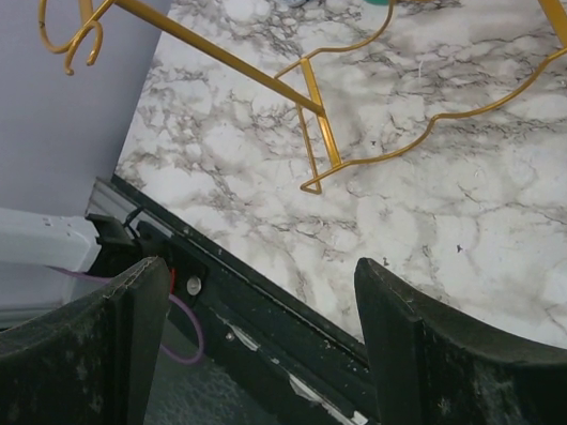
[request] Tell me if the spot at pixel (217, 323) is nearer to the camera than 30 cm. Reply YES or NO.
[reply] NO.
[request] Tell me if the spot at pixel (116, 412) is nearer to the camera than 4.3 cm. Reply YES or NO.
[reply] NO.
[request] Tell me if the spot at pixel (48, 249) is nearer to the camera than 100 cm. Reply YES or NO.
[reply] YES.
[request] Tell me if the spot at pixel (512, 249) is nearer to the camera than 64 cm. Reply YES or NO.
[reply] YES.
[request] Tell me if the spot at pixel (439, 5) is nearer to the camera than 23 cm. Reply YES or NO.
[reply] NO.
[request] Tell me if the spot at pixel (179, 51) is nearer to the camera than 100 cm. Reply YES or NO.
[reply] YES.
